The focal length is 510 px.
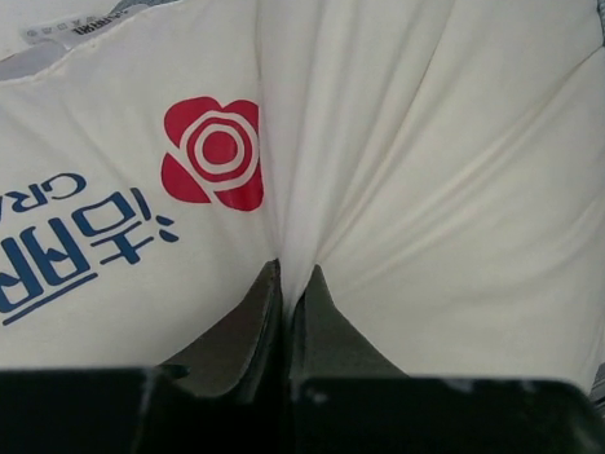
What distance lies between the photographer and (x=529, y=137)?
24.2 centimetres

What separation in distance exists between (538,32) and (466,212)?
0.108 meters

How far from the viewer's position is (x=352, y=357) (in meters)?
0.081

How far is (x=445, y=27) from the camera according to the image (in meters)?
0.240

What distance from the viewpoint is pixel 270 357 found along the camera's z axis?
0.086 metres

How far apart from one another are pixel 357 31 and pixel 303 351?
179mm

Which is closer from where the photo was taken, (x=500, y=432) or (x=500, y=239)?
(x=500, y=432)

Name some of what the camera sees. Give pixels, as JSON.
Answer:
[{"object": "red flower logo", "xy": [215, 153]}, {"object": "white sewn tag", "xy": [70, 26]}]

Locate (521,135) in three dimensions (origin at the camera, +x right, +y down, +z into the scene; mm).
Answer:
(106, -44, 241)

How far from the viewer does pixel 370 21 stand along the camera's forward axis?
0.228 meters

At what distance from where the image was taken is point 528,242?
23.1 centimetres

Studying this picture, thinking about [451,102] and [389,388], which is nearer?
[389,388]

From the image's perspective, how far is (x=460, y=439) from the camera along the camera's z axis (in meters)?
0.031

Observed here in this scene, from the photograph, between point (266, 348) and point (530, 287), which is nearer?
point (266, 348)

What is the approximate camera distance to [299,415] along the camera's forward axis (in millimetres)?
32

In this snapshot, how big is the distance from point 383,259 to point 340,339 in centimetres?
12.5

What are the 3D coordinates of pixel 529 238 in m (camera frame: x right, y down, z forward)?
(0.105, 0.005, 0.231)

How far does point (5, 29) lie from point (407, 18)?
0.316 m
